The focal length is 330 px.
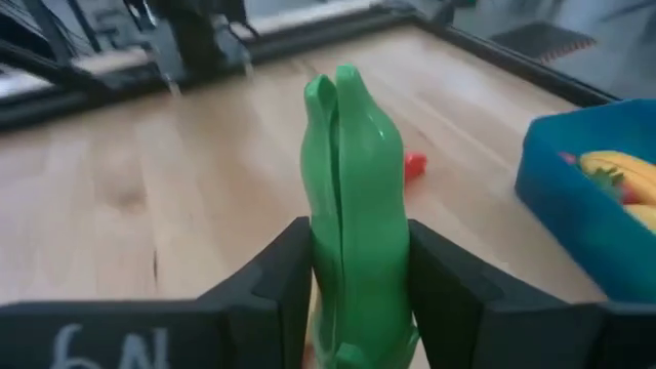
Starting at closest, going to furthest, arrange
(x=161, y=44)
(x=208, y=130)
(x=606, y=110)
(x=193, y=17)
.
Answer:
(x=606, y=110)
(x=208, y=130)
(x=193, y=17)
(x=161, y=44)

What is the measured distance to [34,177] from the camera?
34.8 centimetres

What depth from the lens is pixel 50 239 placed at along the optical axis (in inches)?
11.37

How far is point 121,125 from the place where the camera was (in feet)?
1.350

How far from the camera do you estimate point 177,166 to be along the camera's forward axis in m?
0.351

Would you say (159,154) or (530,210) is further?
(159,154)

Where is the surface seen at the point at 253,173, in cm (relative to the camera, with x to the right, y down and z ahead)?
(-7.4, -0.9, 33.8)

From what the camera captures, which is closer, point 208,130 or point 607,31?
point 208,130

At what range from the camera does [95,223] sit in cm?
29.9

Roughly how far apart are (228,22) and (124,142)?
10.02 inches

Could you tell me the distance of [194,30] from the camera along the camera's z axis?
445mm

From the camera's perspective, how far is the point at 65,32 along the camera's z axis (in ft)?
4.890

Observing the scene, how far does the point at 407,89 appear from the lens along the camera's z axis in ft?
1.444

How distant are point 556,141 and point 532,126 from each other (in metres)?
0.038

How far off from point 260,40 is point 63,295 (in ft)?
1.424

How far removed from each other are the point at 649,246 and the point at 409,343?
7.33 inches

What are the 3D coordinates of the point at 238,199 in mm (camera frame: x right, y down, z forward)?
(-83, 16, 313)
